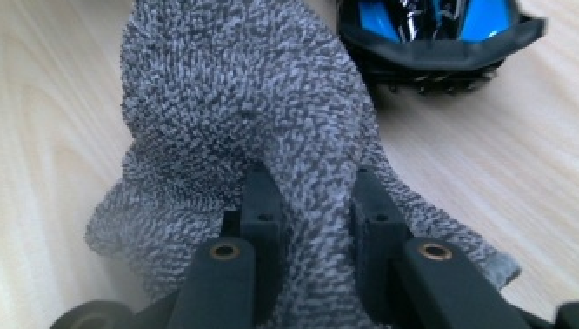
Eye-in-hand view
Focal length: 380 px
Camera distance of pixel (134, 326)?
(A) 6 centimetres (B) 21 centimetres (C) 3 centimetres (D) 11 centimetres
A
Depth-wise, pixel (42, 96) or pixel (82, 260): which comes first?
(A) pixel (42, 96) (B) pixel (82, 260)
B
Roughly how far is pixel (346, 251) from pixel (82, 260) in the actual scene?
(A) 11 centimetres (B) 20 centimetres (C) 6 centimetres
A
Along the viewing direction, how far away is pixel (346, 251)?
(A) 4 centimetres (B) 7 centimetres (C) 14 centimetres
B
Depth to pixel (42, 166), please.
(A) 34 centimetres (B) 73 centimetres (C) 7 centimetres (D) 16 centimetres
D
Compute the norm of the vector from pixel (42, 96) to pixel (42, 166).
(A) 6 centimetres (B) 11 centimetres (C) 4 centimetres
C
